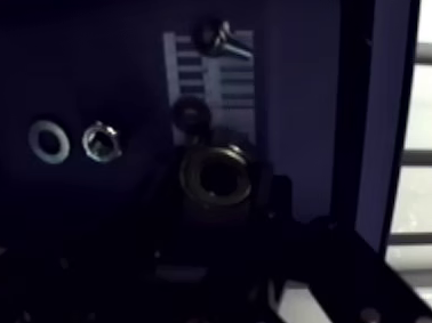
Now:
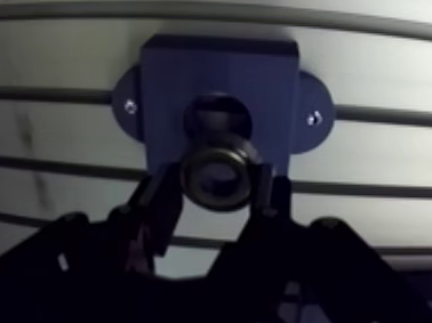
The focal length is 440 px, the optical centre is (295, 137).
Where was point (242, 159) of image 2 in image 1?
moved
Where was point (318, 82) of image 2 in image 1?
out of view
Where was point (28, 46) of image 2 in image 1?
out of view
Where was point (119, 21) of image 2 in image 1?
out of view
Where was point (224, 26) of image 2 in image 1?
out of view
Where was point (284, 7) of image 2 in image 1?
out of view
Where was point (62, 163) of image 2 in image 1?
out of view
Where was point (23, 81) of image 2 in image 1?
out of view
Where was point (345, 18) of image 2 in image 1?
out of view
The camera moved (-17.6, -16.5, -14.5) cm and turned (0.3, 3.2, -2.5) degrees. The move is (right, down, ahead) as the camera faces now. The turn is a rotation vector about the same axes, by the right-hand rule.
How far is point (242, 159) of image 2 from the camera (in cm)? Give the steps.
Same point in image 1: it moved, so can't triangulate
Estimated depth ≈ 17.2 cm
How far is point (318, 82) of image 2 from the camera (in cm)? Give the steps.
Same point in image 1: out of view, so can't triangulate
Estimated depth ≈ 22.2 cm
